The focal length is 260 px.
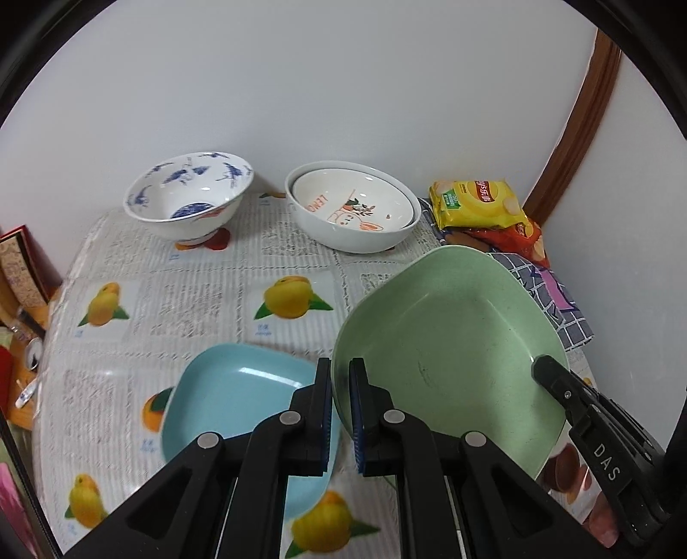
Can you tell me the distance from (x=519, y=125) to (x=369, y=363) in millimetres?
597

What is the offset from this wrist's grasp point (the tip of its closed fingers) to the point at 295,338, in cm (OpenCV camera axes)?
(-4.5, 0.6, 14.1)

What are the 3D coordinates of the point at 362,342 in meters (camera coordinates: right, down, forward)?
(0.012, 0.022, 0.133)

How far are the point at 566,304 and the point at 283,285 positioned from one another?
50.5 centimetres

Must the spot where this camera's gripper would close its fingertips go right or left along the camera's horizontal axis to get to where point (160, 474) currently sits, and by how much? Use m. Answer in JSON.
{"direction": "left", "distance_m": 0.048}

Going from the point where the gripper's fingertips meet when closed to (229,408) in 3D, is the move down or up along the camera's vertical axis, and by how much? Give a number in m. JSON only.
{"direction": "down", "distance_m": 0.061}

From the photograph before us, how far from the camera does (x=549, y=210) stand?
0.509m

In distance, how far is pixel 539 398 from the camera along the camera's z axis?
12.9 centimetres

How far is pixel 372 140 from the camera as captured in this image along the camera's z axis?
39.1 centimetres

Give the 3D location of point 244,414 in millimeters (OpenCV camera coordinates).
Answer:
(-83, 100, 205)

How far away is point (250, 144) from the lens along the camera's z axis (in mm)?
351

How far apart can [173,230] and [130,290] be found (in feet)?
0.322

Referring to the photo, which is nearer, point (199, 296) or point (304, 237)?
point (199, 296)

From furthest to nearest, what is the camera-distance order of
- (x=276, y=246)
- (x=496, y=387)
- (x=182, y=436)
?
(x=276, y=246) > (x=182, y=436) > (x=496, y=387)

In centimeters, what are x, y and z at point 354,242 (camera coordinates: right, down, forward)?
(1.9, -6.9, 31.5)

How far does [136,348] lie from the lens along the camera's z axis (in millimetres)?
217

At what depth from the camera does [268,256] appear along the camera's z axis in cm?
33.1

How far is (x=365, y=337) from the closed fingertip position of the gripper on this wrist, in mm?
21

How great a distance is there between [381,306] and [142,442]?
244mm

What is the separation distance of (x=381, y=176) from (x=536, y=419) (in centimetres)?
40.5

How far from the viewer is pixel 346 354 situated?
120 mm

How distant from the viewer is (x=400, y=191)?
0.393 meters

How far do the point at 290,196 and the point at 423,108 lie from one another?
28.6 cm

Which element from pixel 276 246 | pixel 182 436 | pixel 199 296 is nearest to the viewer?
pixel 182 436

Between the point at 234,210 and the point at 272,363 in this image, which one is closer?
the point at 272,363

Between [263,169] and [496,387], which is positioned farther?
[263,169]

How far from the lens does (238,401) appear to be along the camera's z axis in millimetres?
209
